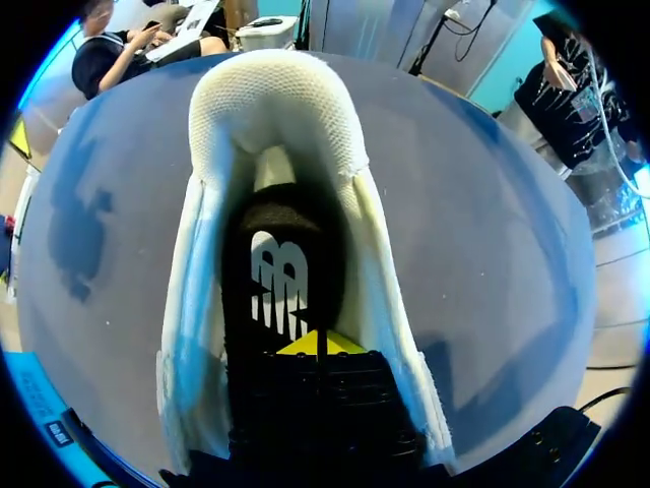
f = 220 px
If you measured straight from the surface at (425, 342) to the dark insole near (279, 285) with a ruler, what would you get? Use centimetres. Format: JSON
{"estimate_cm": 11.9}
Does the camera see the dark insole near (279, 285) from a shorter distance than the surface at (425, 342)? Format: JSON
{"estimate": true}
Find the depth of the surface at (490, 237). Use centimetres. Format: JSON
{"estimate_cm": 16.7}
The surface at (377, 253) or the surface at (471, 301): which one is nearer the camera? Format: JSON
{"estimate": "surface at (377, 253)"}
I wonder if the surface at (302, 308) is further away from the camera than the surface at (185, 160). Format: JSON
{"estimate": false}
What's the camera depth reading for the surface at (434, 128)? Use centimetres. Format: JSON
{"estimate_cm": 19.3}
